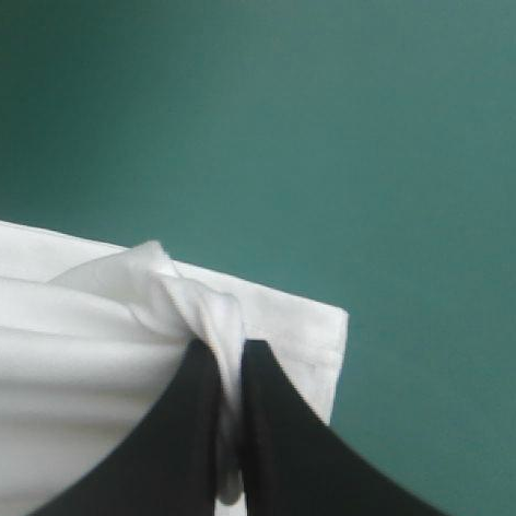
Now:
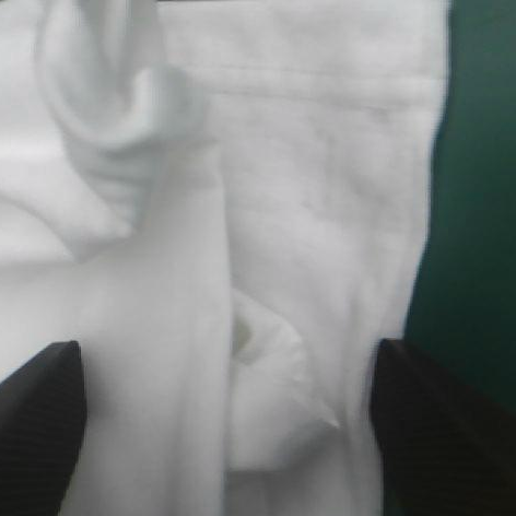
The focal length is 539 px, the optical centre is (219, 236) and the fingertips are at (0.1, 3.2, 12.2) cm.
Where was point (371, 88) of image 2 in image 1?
[310, 352]
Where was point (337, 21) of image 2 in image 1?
[298, 310]
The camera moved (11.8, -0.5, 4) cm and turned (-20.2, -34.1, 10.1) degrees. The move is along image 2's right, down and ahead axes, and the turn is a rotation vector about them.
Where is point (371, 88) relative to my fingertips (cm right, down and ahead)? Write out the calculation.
Match in image 1: (310, 352)
Lens distortion: small
Without the rotation = (310, 352) rotated by (20.2, 34.1, -10.1) degrees = (742, 100)
Disparity in x = 742 - 371 = 371 px
Pixels from centre = 742 - 219 = 523 px
Depth = (focal length · move right - pixels from centre · move ahead) / disparity = (539 · 11.8 - 523 · 4) / 371 = (6360.2 - 2092) / 371 = 4268.2 / 371 = 11.5 cm
Right of the camera = (x - centre x) · depth / focal length = (371 - 219) · 11.5 / 539 = 3.2 cm
Down from the camera = (y - centre y) · depth / focal length = (88 - 236) · 11.5 / 539 = -3.2 cm
From the fingertips = (right, down, depth) - fingertips = (3.2, -3.2, 11.5) - (0.1, 3.2, 12.2) = (3.1, -6.4, -0.7) cm
Between the fingers? no
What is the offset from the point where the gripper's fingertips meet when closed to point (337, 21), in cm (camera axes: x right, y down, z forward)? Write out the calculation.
Match in image 1: (298, 310)
Lens distortion: small
Without the rotation = (298, 310) rotated by (20.2, 34.1, -10.1) degrees = (719, 46)
Disparity in x = 719 - 337 = 382 px
Pixels from centre = 719 - 219 = 500 px
Depth = (focal length · move right - pixels from centre · move ahead) / disparity = (539 · 11.8 - 500 · 4) / 382 = (6360.2 - 2000) / 382 = 4360.2 / 382 = 11.4 cm
Right of the camera = (x - centre x) · depth / focal length = (337 - 219) · 11.4 / 539 = 2.5 cm
Down from the camera = (y - centre y) · depth / focal length = (21 - 236) · 11.4 / 539 = -4.5 cm
From the fingertips = (right, down, depth) - fingertips = (2.5, -4.5, 11.4) - (0.1, 3.2, 12.2) = (2.4, -7.7, -0.8) cm
Between the fingers? no
